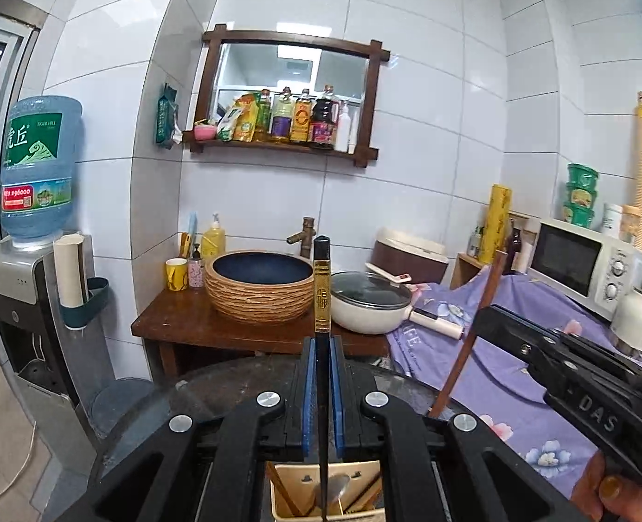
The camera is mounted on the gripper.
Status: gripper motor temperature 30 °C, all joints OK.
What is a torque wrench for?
Tightening bolts to a set torque
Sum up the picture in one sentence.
A gripper holds a slim dark stick with a gold patterned end in a tiled kitchen-like area with a basin, a pan, a microwave and a water dispenser.
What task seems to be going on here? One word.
Tidying
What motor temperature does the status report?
The gripper motor is at 30 °C.
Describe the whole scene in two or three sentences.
A black gripper holds a pair of dark chopsticks or a similar slim stick with gold markings upright over a dark round table in a white-tiled room. Behind it are a wooden counter with a woven-look basin and a lidded pan, and a wood-framed mirror with bottles on its shelf. A water dispenser stands on the left, and a white microwave sits on a purple floral cloth on the right.
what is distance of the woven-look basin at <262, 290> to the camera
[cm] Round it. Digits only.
76
